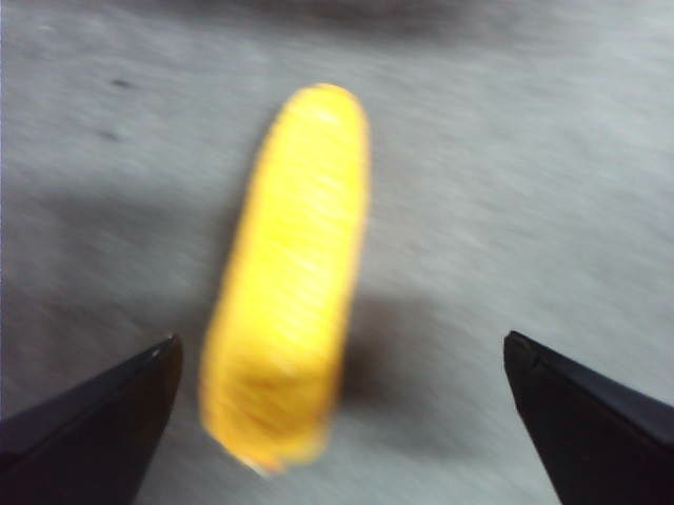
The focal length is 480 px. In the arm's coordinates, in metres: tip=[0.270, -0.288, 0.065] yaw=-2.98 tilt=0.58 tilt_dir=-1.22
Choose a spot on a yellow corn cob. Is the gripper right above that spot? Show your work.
Yellow corn cob: pixel (275, 337)
Where the gripper would land: (361, 351)
Error right in the picture ≈ -0.024 m
Error up in the picture ≈ 0.004 m
Picture right, in the arm's axes = (cos(yaw), sin(yaw)) = (cos(-2.98), sin(-2.98)) = (-0.987, -0.161)
Picture up, in the arm's axes = (-sin(yaw), cos(yaw)) = (0.161, -0.987)
Move = error right · picture right + error up · picture up = -0.024 · (-0.987, -0.161) + 0.004 · (0.161, -0.987) = (0.024, 0.000) m
Goal = tip + move = (0.270, -0.288) + (0.024, 0.000) = (0.294, -0.288) m
Length of the move = √(0.024² + 0.000²) = 0.024 m
Lined up (within 0.02 m)? 0.024 ≥ 0.02, so no
